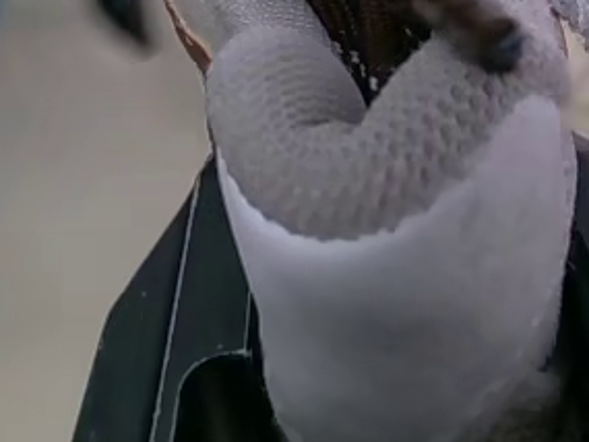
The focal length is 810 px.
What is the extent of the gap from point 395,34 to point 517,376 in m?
0.029

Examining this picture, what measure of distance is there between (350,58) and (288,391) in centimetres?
2.8

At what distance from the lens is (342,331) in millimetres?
59

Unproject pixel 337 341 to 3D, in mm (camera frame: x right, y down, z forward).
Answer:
(3, 8, 60)

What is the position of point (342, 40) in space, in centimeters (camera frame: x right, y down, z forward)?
(0.4, -1.6, 6.8)

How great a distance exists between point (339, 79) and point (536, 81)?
0.051 ft

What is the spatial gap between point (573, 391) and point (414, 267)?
2.2 cm

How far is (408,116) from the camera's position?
0.057 metres

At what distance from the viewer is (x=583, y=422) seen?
0.067 metres

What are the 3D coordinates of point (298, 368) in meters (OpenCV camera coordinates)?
(0.000, 0.011, 0.063)

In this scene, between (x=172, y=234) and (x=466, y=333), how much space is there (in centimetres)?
3.2

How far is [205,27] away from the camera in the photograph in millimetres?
72

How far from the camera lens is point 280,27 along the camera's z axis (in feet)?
0.214

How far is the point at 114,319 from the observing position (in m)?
0.070

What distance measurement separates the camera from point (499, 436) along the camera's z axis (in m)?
0.067

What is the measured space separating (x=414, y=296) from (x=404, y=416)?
0.011 m

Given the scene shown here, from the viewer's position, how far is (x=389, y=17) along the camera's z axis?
0.217 ft

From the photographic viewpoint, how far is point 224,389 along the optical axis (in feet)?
0.212
